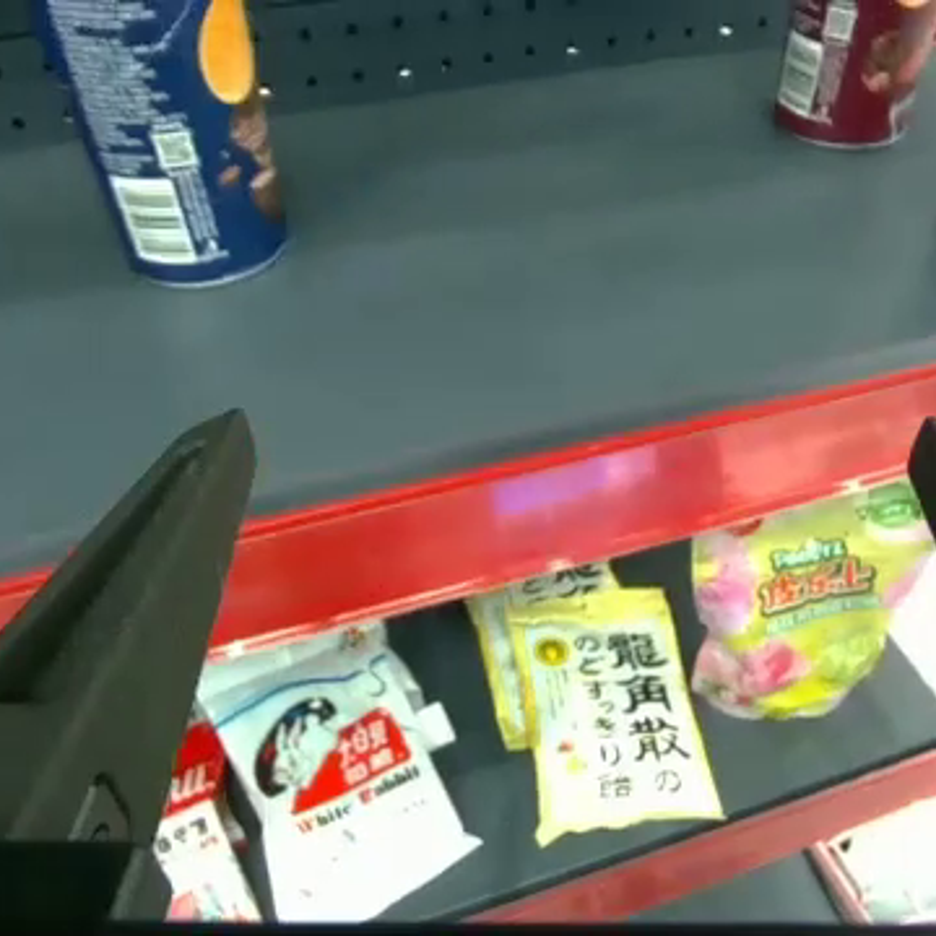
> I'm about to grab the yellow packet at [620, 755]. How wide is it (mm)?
around 118mm
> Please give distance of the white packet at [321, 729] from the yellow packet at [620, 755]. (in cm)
around 21.2cm
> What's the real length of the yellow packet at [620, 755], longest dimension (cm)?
around 18.3cm
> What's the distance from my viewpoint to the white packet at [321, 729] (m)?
around 0.600m
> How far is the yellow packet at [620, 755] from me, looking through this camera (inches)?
around 24.0in
